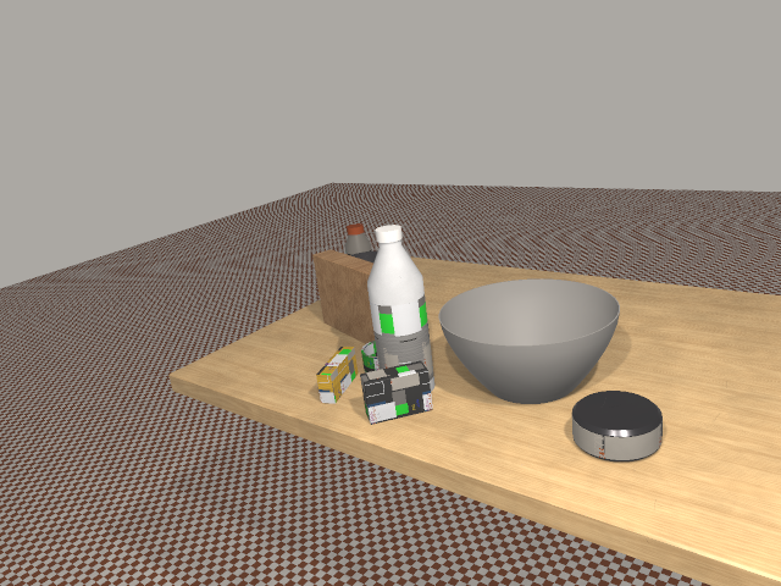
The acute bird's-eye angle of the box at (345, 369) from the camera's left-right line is 72 deg.
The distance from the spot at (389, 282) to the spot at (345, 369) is 6 inches.
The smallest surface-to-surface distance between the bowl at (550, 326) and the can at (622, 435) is 1 inch.
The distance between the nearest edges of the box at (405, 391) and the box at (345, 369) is 2 inches.
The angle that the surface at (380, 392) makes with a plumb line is 0 deg.
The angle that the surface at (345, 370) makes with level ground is 90 deg.
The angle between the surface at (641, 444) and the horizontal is 90 deg.
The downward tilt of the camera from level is 19 deg.
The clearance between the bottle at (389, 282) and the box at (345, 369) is 2 inches.
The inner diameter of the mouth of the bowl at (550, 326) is 8 inches.
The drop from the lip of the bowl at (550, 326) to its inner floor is 4 inches.
